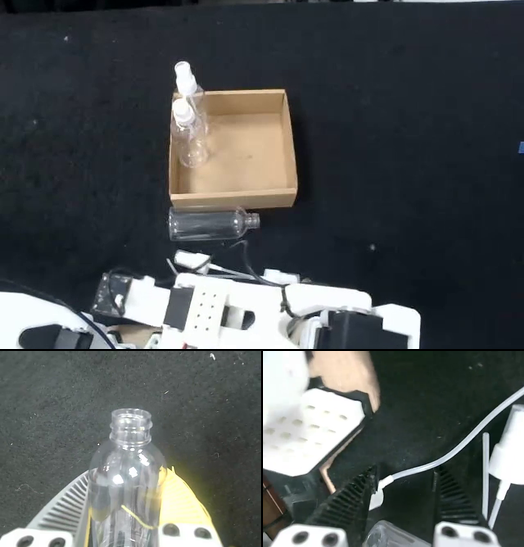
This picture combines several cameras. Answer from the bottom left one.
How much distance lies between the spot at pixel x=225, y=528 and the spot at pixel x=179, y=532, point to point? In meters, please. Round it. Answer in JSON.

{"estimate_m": 0.10}

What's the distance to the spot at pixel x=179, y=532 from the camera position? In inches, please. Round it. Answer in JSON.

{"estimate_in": 3}

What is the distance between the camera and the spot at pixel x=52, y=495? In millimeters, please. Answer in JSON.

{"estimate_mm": 159}

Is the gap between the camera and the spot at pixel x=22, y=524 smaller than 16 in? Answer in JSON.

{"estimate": true}

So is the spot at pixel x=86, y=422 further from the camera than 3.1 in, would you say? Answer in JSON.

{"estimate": true}

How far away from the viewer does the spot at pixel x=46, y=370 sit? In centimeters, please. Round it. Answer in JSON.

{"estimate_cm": 14}

